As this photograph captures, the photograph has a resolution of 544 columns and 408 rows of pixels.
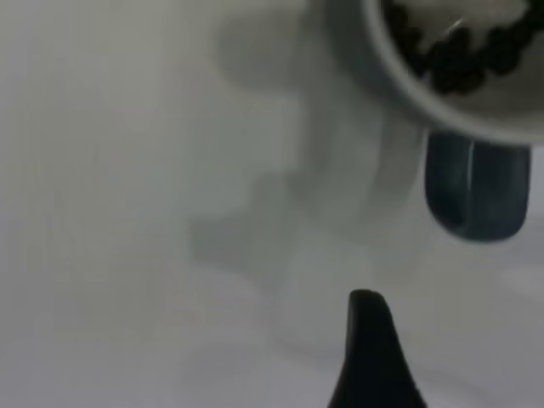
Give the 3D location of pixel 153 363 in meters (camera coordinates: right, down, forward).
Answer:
(-0.062, 0.076, 0.259)

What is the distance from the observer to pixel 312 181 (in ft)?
0.737

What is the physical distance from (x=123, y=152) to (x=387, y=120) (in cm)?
11.3

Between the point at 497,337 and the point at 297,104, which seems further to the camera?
the point at 497,337

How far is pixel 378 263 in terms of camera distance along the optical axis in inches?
9.22

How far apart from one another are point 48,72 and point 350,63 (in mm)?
124

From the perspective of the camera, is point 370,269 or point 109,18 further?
point 370,269

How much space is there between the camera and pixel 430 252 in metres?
0.231

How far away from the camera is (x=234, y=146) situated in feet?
0.729

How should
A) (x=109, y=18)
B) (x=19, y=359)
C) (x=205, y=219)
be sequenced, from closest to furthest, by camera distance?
(x=109, y=18) < (x=205, y=219) < (x=19, y=359)

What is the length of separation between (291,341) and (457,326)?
7.7cm

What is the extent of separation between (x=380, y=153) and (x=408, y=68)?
3.5 cm

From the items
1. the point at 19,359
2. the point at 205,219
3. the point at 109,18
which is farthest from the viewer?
the point at 19,359

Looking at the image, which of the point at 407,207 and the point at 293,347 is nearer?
the point at 407,207

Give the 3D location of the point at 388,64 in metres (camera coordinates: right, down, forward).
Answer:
(0.041, -0.055, 0.196)

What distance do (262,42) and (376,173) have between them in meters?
0.072

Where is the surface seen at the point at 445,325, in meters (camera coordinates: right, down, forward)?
(0.077, 0.053, 0.241)

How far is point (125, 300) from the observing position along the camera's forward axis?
249 mm

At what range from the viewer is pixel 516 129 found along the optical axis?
0.198m

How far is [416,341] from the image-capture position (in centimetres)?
24.5

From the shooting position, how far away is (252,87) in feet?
0.703

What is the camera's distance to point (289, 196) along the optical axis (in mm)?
228

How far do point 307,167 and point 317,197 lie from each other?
1.4cm
